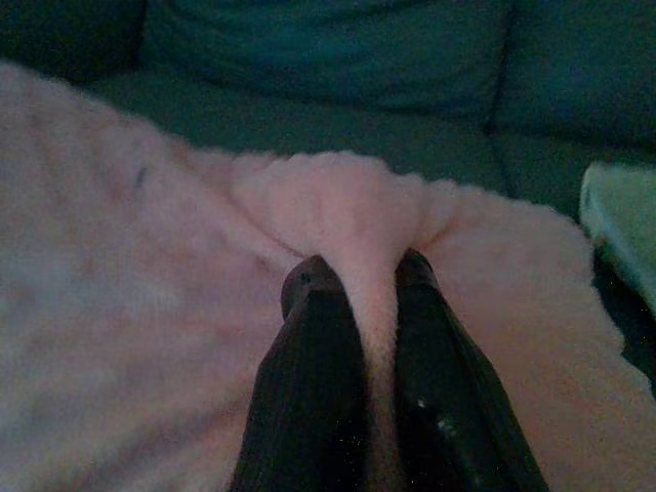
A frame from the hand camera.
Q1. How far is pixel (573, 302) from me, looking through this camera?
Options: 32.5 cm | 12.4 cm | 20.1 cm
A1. 12.4 cm

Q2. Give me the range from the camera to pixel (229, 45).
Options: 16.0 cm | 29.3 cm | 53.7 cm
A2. 53.7 cm

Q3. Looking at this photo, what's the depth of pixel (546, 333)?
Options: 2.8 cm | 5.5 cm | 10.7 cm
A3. 10.7 cm

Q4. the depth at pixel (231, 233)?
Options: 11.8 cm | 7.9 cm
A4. 11.8 cm

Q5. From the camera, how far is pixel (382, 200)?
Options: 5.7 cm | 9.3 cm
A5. 9.3 cm

